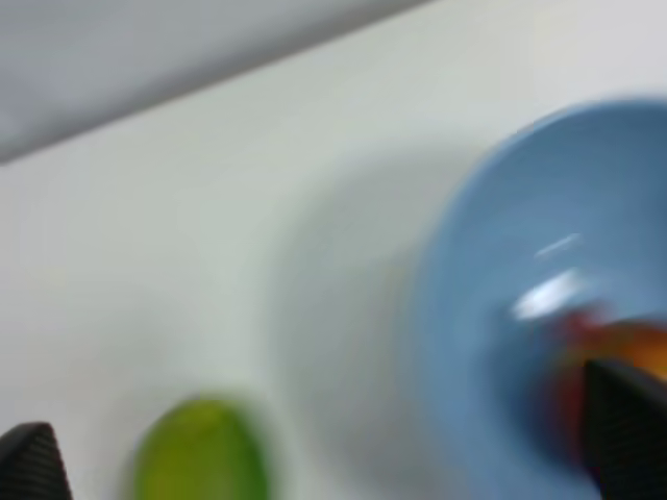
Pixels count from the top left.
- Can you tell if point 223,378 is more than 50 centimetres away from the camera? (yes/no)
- no
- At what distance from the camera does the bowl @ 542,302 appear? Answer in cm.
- about 28.2 centimetres
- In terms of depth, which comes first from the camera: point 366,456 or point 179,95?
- point 366,456
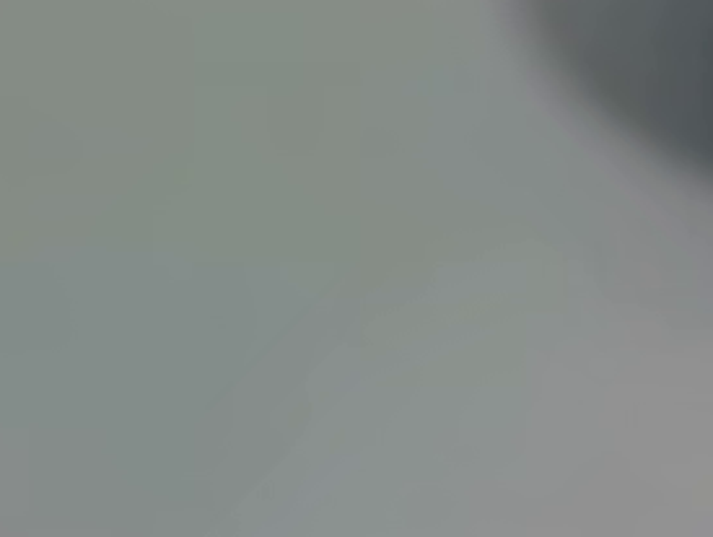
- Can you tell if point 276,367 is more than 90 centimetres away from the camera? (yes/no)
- no
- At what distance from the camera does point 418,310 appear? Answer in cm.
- about 42.8 centimetres
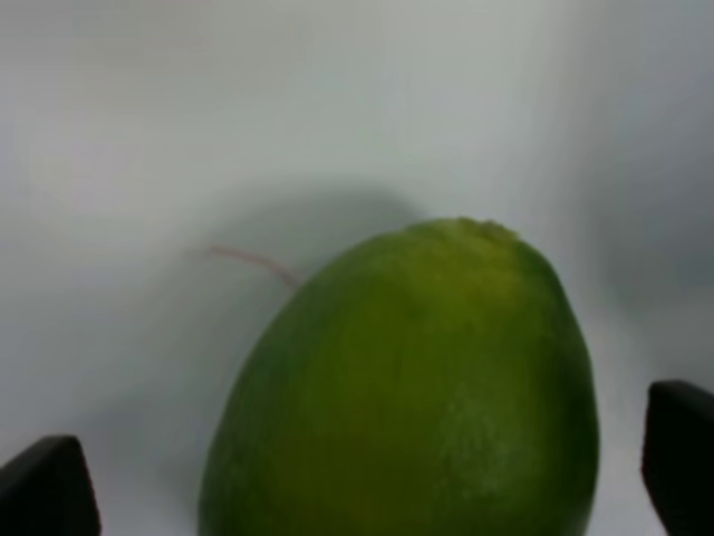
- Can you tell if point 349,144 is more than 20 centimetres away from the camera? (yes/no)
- no
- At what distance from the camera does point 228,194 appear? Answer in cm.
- about 12.8 centimetres
